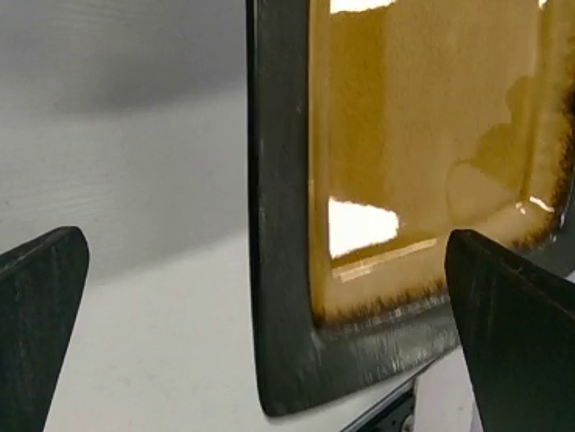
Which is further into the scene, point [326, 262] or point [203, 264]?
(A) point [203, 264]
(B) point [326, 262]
A

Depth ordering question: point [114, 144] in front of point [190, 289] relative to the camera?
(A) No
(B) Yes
B

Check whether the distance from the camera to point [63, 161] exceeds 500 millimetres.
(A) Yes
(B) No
B

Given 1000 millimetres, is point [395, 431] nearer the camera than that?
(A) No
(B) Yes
B

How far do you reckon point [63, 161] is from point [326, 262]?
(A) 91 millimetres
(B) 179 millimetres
B

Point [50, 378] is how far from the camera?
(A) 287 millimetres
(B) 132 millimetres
B

